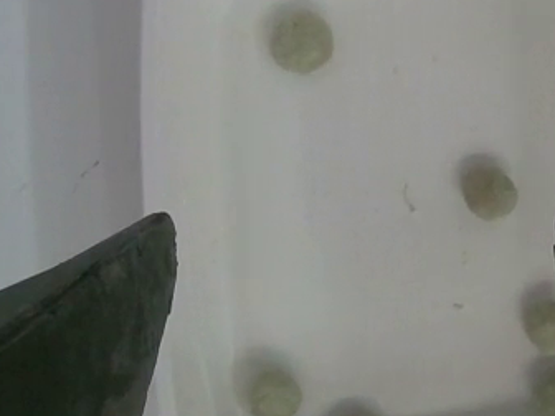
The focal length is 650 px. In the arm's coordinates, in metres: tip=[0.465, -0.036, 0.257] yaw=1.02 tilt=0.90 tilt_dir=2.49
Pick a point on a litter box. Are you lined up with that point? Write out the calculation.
Litter box: at (502, 2)
Where the gripper would land if lowered straight down: (322, 188)
Gap right in the picture ≈ 0.112 m
Gap up in the picture ≈ 0.114 m
Picture right, in the arm's axes = (cos(yaw), sin(yaw)) = (cos(1.02), sin(1.02)) = (0.523, 0.852)
Picture up, in the arm's axes = (-sin(yaw), cos(yaw)) = (-0.852, 0.523)
Move = gap right × picture right + gap up × picture up = 0.112 × (0.523, 0.852) + 0.114 × (-0.852, 0.523) = (-0.039, 0.155) m
Target = tip + move = (0.465, -0.036) + (-0.039, 0.155) = (0.426, 0.119) m
Distance to move = √((-0.039)² + 0.155²) = 0.160 m
Lined up (within 0.02 m)? 0.160 ≥ 0.02, so no
